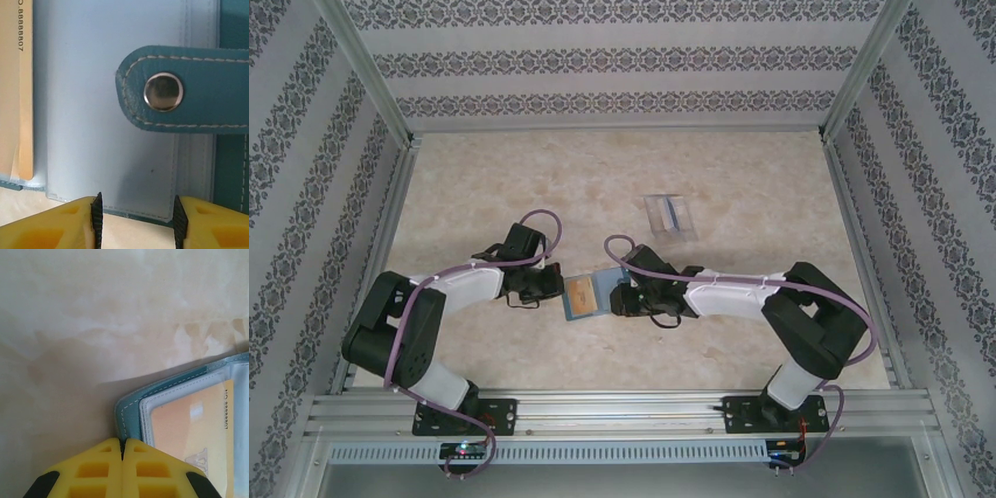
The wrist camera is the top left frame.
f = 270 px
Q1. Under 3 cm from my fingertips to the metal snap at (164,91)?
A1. No

